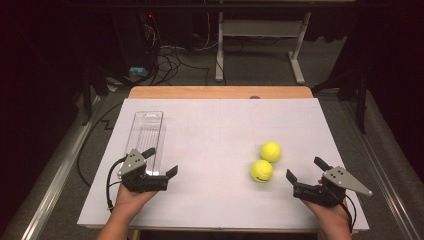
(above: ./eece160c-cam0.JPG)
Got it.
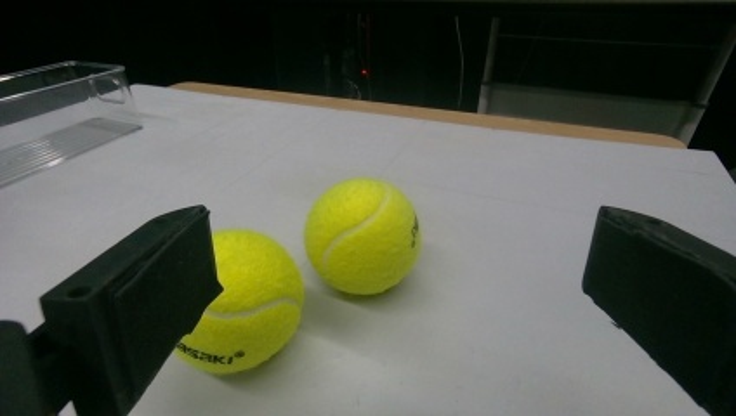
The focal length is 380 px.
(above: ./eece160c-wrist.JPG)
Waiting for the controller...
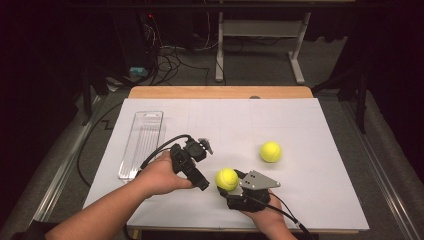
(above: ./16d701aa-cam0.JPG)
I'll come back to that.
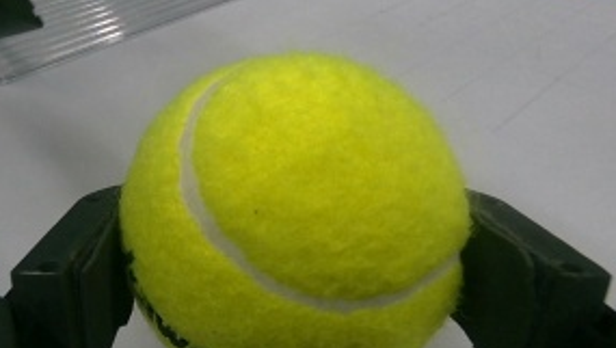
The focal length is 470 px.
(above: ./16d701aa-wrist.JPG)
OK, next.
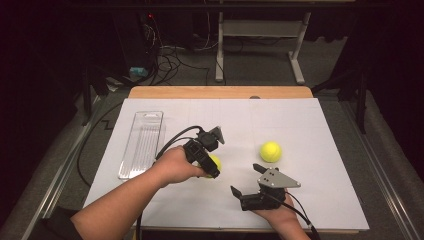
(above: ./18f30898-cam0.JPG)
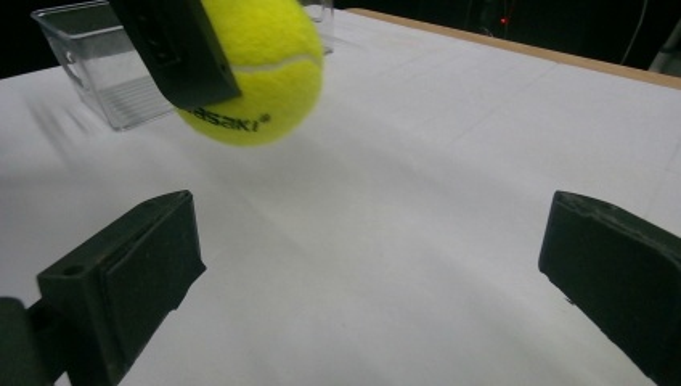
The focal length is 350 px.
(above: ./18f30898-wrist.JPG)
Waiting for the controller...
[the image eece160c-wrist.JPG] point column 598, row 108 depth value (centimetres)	132.2
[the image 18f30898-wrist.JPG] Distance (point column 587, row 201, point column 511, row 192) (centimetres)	13.9
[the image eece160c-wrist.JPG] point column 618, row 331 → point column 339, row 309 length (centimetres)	14.9
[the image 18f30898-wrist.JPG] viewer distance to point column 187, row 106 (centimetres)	11.6
